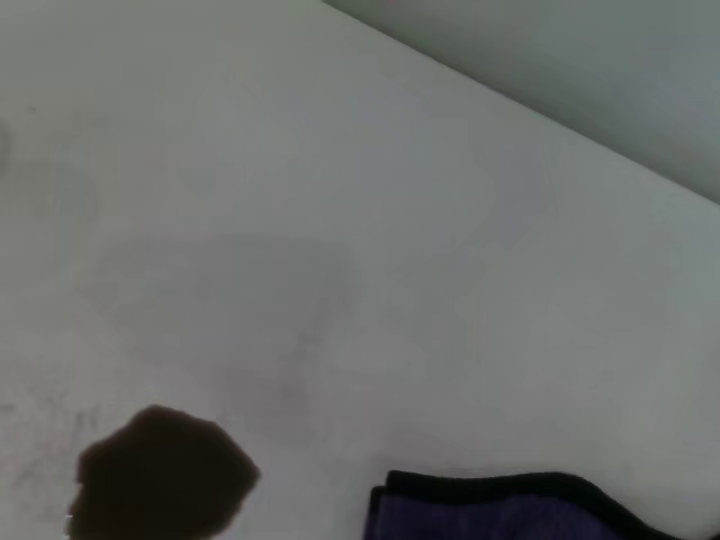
Q: Quick one: depth of the point at column 537, row 414? (in centimetres)
A: About 34.9 centimetres.
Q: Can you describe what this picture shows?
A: A dim view of a pale, slightly marked surface, with a dark brown angular shape at the lower left and part of a dark purple, black-edged item that looks like fabric at the bottom.
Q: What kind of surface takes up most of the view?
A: A plain, pale grey surface
Q: Hey, which is nearer the camera, the spot at column 162, row 475 or the point at column 665, row 95?
A: The spot at column 162, row 475.
Q: Pick the farther one: the point at column 7, row 269 or the point at column 304, row 179.
A: The point at column 304, row 179.
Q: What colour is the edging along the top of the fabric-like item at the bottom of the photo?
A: The edging is black.
Q: What is the direct line distance between the point at column 665, row 95 and the spot at column 162, row 475? (in centimetres)
A: About 36.4 centimetres.
